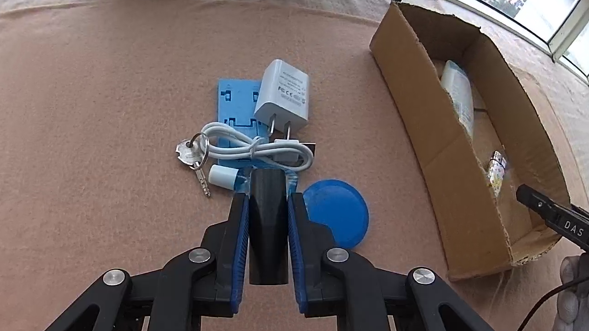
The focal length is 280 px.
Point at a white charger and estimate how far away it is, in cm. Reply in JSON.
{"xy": [282, 106], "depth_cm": 18.4}
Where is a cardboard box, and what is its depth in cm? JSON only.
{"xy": [488, 234], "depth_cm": 12.9}
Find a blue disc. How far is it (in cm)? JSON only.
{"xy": [336, 205], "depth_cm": 16.7}
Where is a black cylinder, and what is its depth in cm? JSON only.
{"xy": [267, 213], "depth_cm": 11.2}
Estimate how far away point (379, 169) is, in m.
0.203
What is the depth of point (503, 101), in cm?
24.7
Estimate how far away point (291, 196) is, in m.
0.115
